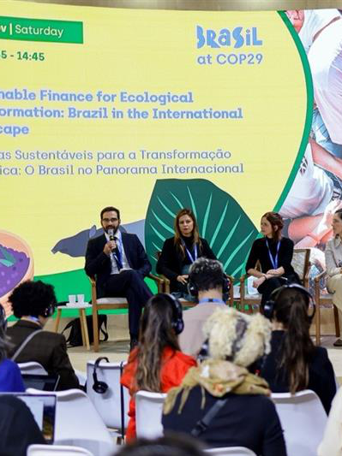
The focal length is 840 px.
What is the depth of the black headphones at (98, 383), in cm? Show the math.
Endpoints: (100, 357), (100, 394)
Real size ≈ 15.9 cm
Size in pixels = 394 − 357 = 37 px
Distance from the camera = focal length × real size ÷ size in pixels = 840 × 15.9 ÷ 37 = 361.0 cm
